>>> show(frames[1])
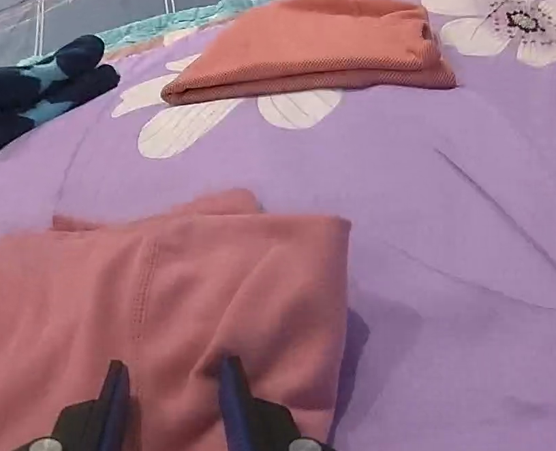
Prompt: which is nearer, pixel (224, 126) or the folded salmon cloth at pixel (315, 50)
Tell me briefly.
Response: Pretty sure it's pixel (224, 126).

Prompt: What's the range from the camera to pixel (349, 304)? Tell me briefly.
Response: It's about 13.3 cm away.

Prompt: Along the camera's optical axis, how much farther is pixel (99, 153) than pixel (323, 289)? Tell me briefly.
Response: Approximately 12.7 cm.

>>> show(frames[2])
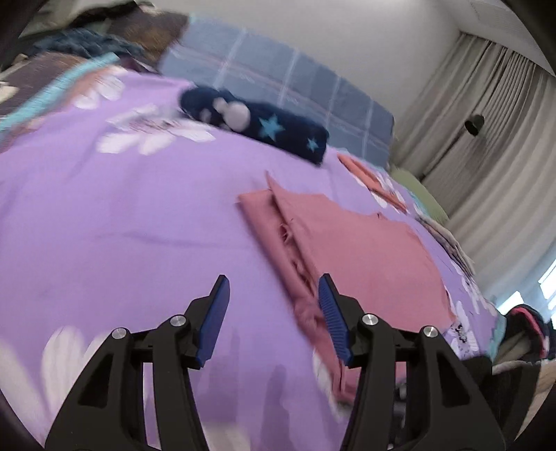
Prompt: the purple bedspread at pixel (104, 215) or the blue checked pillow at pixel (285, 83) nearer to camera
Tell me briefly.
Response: That would be the purple bedspread.

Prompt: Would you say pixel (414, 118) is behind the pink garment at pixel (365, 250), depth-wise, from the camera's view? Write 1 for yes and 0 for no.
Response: 1

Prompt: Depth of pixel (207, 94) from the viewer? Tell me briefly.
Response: Its depth is about 40.0 cm.

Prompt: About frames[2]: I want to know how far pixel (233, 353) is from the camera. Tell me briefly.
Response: Around 12.4 cm.

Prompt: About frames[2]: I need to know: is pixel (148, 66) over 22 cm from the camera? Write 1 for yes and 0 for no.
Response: 1

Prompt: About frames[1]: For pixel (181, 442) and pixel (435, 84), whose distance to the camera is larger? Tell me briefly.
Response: Pixel (435, 84) is the farther one.

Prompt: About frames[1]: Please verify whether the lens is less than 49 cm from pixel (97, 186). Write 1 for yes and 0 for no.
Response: 1

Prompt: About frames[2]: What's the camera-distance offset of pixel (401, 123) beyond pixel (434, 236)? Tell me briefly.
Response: Pixel (401, 123) is 86.7 cm farther back.

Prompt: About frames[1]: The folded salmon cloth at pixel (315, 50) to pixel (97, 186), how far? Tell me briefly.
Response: Around 17.0 cm.

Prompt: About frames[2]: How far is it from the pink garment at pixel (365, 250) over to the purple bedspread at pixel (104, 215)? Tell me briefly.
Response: Looks like 33.2 cm.

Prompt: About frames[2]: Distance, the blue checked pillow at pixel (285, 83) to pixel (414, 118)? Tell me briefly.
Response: 127.5 cm

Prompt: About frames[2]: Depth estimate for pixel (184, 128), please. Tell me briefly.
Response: Its depth is about 35.2 cm.

